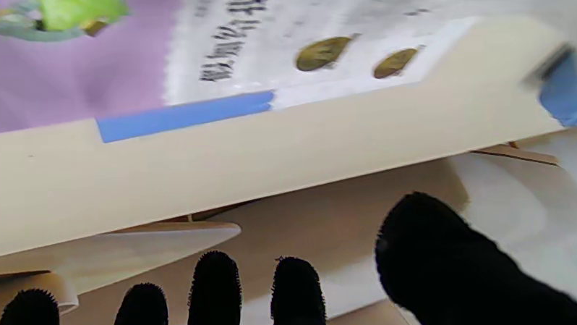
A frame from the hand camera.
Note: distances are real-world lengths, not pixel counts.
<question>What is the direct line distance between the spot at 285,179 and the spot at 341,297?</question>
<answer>201 mm.</answer>
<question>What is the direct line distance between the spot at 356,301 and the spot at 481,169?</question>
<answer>321 mm.</answer>
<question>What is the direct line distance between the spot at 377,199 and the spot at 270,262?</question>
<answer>192 mm.</answer>
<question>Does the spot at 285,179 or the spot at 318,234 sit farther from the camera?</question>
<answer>The spot at 318,234.</answer>
